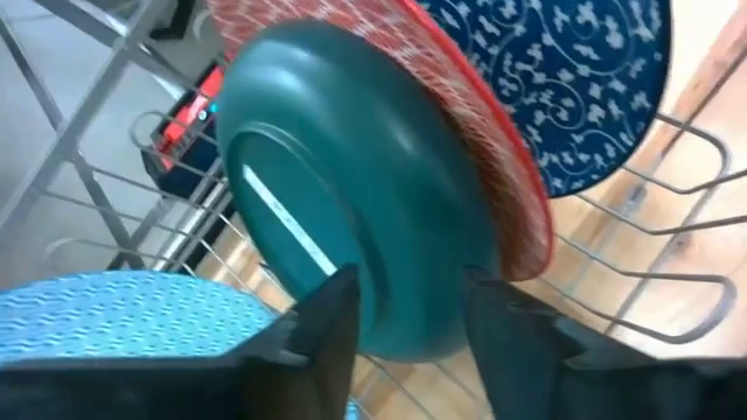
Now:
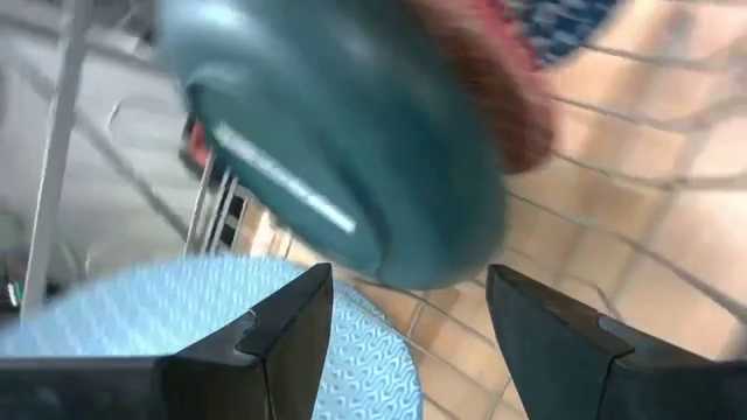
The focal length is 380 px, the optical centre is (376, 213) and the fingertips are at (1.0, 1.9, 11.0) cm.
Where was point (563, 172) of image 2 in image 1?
[532, 286]
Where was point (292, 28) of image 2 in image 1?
[353, 118]
